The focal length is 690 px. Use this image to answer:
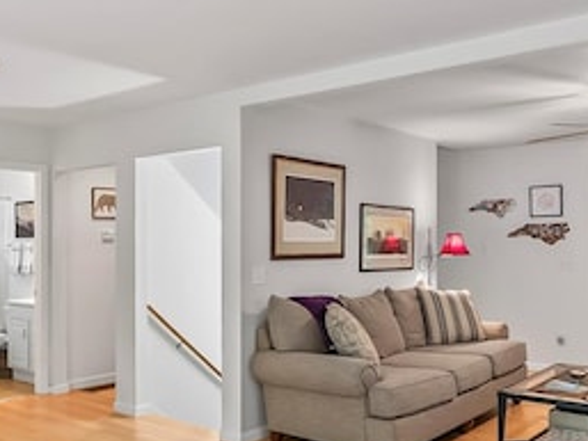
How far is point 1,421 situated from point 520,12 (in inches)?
177

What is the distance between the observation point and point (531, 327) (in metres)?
7.27

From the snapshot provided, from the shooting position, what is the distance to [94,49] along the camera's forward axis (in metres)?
3.57

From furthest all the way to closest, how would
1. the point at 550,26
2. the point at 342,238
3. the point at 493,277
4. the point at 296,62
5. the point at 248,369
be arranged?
the point at 493,277 → the point at 342,238 → the point at 248,369 → the point at 296,62 → the point at 550,26

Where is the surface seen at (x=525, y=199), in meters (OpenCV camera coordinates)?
(2.38, -0.22, 7.29)

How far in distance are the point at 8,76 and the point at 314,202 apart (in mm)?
2305

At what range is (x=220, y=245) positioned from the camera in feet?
16.6

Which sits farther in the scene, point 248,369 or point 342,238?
point 342,238

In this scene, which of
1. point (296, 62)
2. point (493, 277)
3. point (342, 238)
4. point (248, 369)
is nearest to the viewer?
point (296, 62)

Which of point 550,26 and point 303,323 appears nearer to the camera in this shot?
point 550,26

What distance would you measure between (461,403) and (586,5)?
2681 mm

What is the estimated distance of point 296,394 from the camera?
176 inches

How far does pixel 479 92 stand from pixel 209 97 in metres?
1.84

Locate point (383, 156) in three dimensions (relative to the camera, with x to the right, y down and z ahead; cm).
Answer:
(77, -56, 609)

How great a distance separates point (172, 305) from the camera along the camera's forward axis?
5497 mm

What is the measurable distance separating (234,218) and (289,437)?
4.98ft

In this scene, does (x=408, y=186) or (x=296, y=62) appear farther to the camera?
(x=408, y=186)

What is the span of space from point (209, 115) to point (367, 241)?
1.83 m

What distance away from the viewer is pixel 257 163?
4748mm

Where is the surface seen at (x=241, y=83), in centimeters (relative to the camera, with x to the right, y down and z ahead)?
(-34, -88, 444)

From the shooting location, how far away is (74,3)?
2.90 meters

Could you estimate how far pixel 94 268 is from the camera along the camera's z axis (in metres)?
6.27

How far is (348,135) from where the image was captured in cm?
567
